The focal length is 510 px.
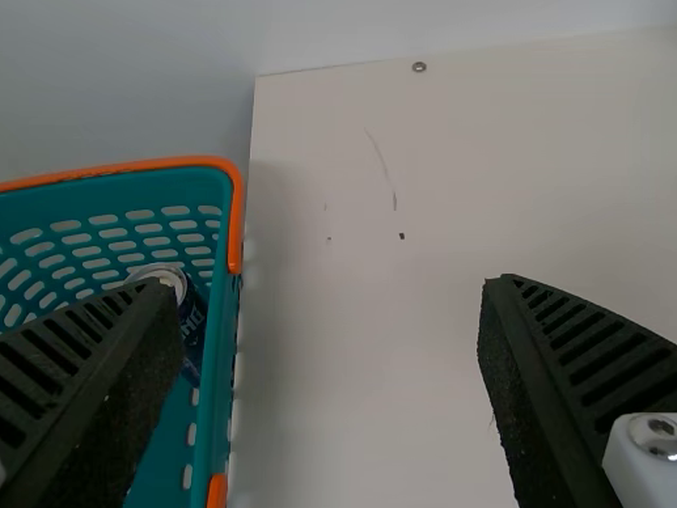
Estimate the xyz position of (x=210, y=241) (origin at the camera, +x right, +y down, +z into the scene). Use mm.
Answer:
(-120, -12, 487)

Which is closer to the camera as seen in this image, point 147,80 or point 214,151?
point 147,80

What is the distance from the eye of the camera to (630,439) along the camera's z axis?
65mm

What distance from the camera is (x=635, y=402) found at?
7.6 cm

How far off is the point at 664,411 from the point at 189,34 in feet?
1.705

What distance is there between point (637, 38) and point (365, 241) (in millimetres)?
355

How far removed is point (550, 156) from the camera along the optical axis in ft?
1.395

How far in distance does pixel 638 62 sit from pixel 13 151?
68.6 cm

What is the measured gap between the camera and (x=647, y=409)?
2.96 inches

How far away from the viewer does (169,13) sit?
1.562 feet

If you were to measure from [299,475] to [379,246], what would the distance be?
174 millimetres

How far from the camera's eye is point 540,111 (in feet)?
1.490

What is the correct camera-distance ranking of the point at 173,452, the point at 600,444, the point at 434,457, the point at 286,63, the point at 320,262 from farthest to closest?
the point at 286,63
the point at 173,452
the point at 320,262
the point at 434,457
the point at 600,444

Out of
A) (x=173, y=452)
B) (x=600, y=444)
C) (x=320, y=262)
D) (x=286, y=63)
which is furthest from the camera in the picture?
(x=286, y=63)

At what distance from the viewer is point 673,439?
0.208 feet

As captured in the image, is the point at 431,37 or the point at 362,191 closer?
the point at 362,191

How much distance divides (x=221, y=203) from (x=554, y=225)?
0.881 feet

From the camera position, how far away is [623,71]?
0.467m

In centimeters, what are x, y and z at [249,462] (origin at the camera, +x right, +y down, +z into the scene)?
(-5.6, 13.2, 32.8)

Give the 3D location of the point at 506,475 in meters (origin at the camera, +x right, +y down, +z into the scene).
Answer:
(0.100, 0.132, 0.301)

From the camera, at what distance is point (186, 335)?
0.401 meters

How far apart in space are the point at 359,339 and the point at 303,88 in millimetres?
279

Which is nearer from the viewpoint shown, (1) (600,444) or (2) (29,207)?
(1) (600,444)
